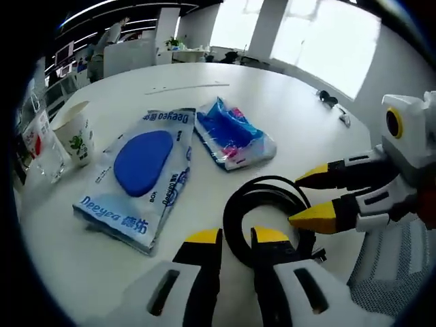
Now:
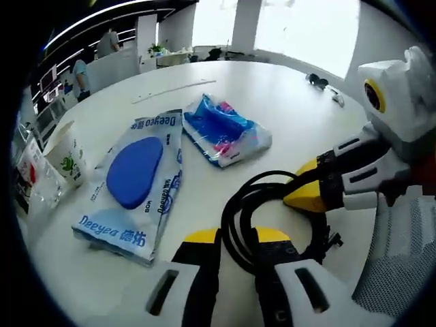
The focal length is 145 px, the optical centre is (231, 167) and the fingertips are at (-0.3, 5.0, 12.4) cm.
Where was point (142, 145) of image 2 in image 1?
[152, 137]
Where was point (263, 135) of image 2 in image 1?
[269, 146]
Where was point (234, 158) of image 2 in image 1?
[240, 163]
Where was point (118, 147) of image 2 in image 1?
[129, 135]
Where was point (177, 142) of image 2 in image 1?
[188, 139]
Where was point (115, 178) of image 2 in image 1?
[123, 164]
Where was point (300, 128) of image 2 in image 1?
[304, 143]
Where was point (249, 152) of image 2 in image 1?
[254, 159]
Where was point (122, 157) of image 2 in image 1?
[132, 146]
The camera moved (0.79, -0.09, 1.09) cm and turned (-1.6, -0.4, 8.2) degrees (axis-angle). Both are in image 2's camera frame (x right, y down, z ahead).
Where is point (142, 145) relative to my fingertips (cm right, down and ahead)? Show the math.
In image 1: (152, 137)
Lens distortion: too large to triangulate
Depth ≈ 17.4 cm
Right of the camera ≈ -12.7 cm
Down from the camera ≈ -3.1 cm
Offset = (right, down, depth) - fingertips = (-12.7, -3.1, 17.4) - (-0.3, 5.0, 12.4) = (-12.4, -8.1, 5.0) cm
Would closing now pinch that exact spot? no
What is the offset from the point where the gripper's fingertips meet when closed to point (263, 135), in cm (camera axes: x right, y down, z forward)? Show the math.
In image 1: (269, 146)
Lens distortion: small
With the camera's turn undone = (269, 146) rotated by (1.6, 0.4, -8.2) degrees = (267, 136)
Parallax in x = 267 - 263 = 4 px, too small to triangulate
Depth ≈ 19.0 cm
Right of the camera ≈ 4.3 cm
Down from the camera ≈ -4.3 cm
Offset = (right, down, depth) - fingertips = (4.3, -4.3, 19.0) - (-0.3, 5.0, 12.4) = (4.6, -9.3, 6.6) cm
Would closing now pinch that exact spot? no
